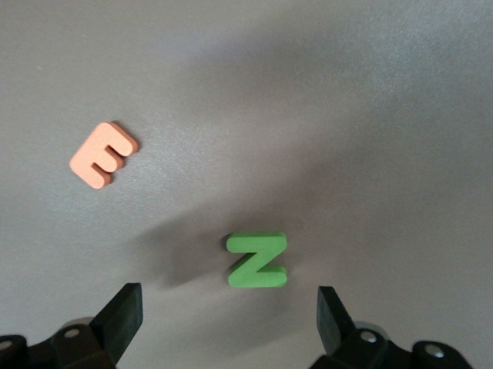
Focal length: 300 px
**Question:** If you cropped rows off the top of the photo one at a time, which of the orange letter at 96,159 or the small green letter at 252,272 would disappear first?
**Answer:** The orange letter.

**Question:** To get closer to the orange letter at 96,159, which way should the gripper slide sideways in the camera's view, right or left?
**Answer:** Left.

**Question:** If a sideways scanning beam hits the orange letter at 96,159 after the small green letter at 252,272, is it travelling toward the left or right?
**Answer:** Left.

